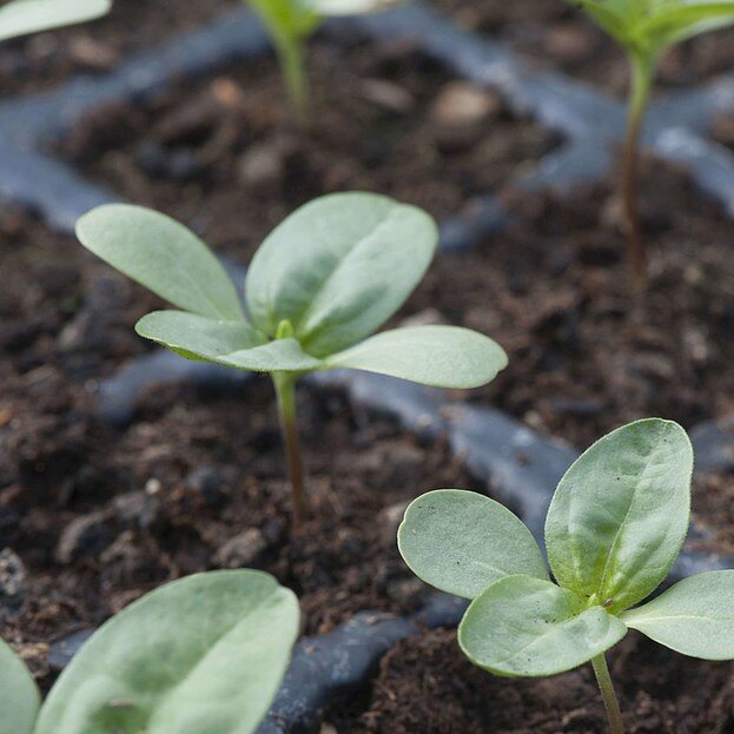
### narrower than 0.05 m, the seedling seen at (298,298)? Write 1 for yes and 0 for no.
1

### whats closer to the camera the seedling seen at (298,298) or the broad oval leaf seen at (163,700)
broad oval leaf

